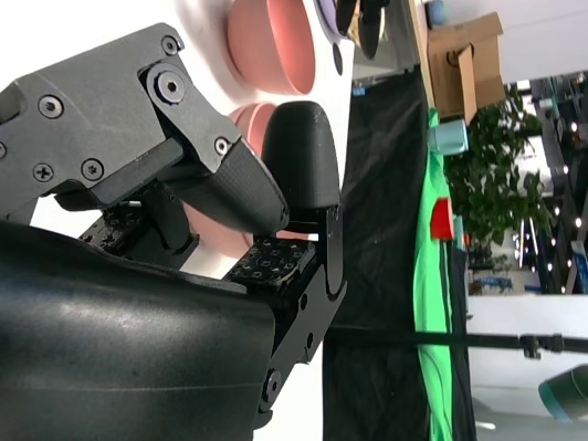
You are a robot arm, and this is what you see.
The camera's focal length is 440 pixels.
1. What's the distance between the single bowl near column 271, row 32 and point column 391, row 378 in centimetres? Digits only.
69.8
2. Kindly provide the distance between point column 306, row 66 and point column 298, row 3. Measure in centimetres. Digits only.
6.0
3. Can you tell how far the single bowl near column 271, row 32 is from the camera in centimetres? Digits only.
35.0
